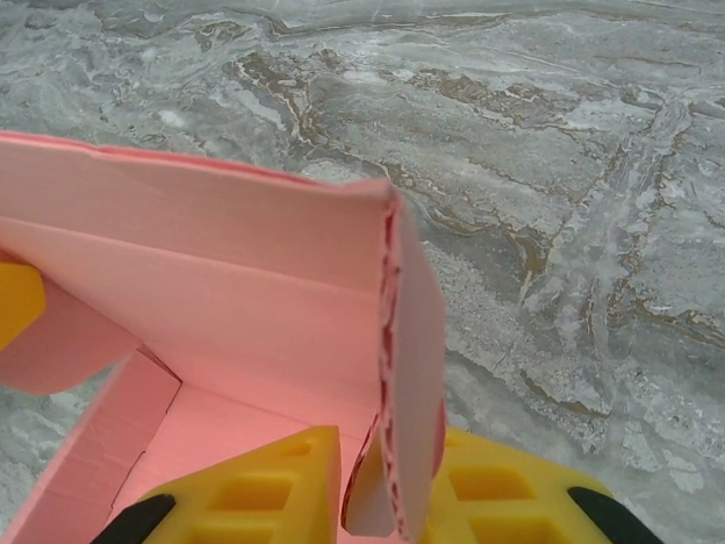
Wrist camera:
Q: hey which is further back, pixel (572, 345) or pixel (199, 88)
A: Seen from the camera, of pixel (572, 345) and pixel (199, 88) the further one is pixel (199, 88).
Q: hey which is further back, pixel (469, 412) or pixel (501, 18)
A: Seen from the camera, of pixel (469, 412) and pixel (501, 18) the further one is pixel (501, 18).
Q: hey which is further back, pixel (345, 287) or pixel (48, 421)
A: Seen from the camera, of pixel (345, 287) and pixel (48, 421) the further one is pixel (48, 421).
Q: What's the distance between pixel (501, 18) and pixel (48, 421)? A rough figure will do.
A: The distance of pixel (501, 18) from pixel (48, 421) is about 0.42 m.
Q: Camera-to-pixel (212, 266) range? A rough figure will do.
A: From the look of it, pixel (212, 266) is 0.10 m from the camera.
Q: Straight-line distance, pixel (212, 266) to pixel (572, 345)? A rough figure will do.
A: The real-world distance between pixel (212, 266) and pixel (572, 345) is approximately 0.18 m.
